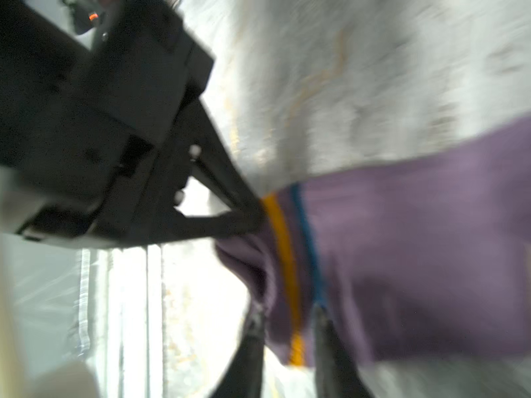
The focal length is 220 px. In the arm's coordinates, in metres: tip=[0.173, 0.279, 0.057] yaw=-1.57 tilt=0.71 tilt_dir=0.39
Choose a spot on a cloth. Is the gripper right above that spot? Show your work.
Cloth: pixel (423, 228)
Going straight down, the gripper lands at: (309, 295)
Offset right in the picture ≈ 0.066 m
Offset up in the picture ≈ 0.037 m
Picture right, in the arm's axes = (cos(yaw), sin(yaw)) = (cos(-1.57), sin(-1.57)) = (0.001, -1.000)
Picture up, in the arm's axes = (-sin(yaw), cos(yaw)) = (1.000, 0.001)
Move = offset right × picture right + offset up × picture up = 0.066 × (0.001, -1.000) + 0.037 × (1.000, 0.001) = (0.037, -0.066) m
Goal = tip + move = (0.173, 0.279) + (0.037, -0.066) = (0.210, 0.213) m
Distance to move = √(0.037² + (-0.066)²) = 0.076 m
Lined up (within 0.02 m)? 0.076 ≥ 0.02, so no
